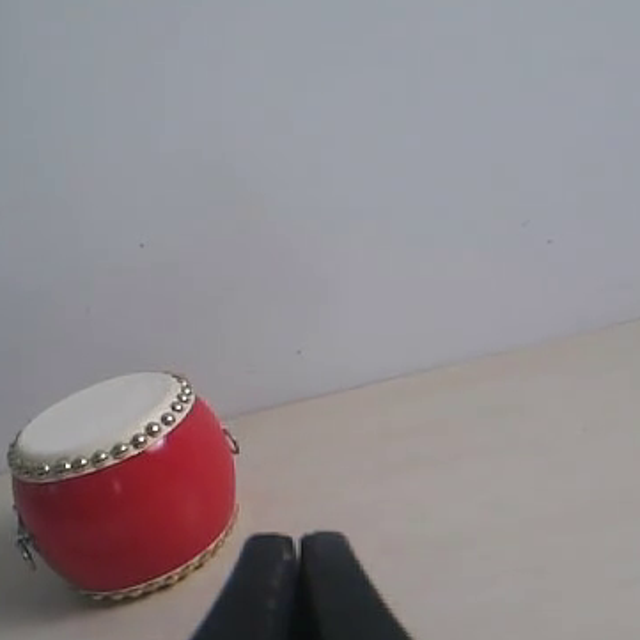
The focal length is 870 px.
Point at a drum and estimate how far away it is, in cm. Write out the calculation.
Pixel: (124, 483)
Edge pixels: (15, 498), (234, 475)
Size in the image = sqrt((234 - 15)**2 + (498 - 475)**2) = 220 px
Physical size ~ 12.8 cm
Distance from the camera = focal length * physical size / size in the image = 870 * 12.8 / 220 = 50.6 cm
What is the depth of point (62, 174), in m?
0.642
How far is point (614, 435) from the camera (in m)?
0.521
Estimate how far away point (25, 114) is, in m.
0.625
